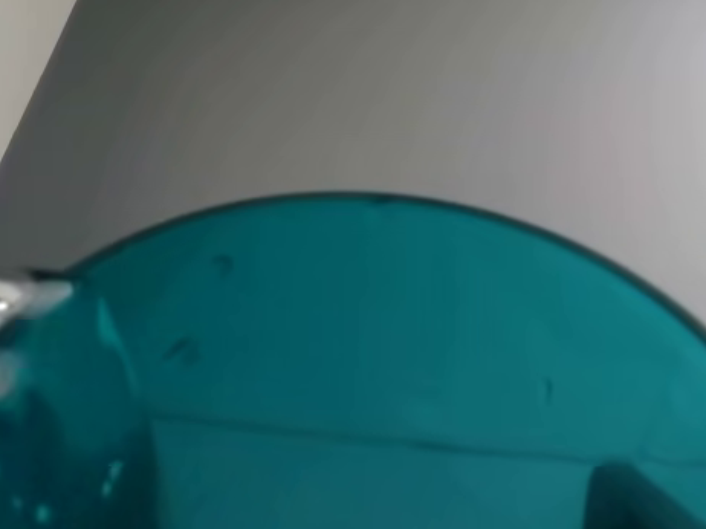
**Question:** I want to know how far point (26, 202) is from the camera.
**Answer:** about 0.531 metres

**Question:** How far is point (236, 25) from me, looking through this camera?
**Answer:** about 0.617 metres

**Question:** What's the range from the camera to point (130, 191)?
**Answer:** about 0.539 metres

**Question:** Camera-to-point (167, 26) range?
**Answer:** about 0.612 metres

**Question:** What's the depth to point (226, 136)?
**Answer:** about 0.568 metres

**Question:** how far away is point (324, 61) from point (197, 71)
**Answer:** about 0.084 metres

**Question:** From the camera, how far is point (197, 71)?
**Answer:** about 0.595 metres

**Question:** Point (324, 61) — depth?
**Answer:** about 0.608 metres

